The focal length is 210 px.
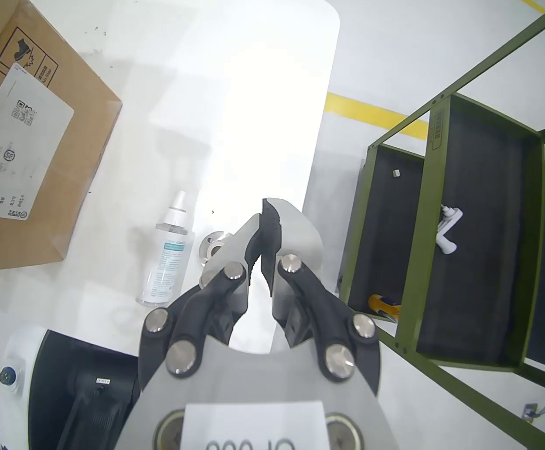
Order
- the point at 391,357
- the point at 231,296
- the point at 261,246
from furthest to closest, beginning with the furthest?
the point at 391,357 → the point at 261,246 → the point at 231,296

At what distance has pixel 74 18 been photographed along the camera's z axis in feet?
0.911

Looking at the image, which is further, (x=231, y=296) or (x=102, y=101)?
(x=102, y=101)

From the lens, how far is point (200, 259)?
0.275 meters

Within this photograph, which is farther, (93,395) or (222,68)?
(93,395)

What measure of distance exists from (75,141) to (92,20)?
0.261 metres

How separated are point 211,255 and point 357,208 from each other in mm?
682

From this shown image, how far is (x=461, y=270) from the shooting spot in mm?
525

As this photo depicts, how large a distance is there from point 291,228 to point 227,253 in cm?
3.2

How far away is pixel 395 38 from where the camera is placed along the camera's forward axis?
107.6 cm

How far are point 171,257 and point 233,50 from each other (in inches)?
12.63

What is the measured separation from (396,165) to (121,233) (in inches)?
36.55

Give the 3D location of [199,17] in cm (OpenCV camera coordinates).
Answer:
(-11.8, -33.5, 29.7)

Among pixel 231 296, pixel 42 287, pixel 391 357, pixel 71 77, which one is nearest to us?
pixel 231 296

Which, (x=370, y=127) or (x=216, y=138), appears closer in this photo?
(x=216, y=138)

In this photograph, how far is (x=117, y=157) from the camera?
0.895 ft

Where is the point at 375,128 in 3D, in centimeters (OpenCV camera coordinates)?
(50.1, -47.0, 99.0)

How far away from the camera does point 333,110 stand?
974 millimetres

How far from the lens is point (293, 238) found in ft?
0.329

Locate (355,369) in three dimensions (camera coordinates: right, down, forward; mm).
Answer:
(23, 40, 58)

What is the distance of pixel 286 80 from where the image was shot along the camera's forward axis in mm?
305

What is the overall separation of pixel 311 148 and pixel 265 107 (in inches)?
3.68

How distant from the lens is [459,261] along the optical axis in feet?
1.723
